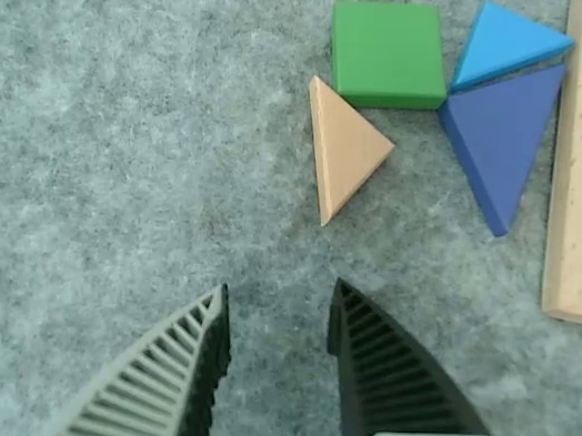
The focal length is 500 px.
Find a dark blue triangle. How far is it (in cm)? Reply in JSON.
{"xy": [493, 123], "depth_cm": 16.2}
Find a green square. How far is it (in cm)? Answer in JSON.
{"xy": [388, 59], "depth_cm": 16.1}
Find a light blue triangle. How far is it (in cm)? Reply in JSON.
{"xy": [505, 42], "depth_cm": 16.8}
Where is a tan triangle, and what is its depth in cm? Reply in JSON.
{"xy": [350, 148], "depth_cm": 15.3}
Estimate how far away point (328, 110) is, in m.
0.155
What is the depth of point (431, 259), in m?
0.158
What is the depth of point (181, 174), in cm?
15.6
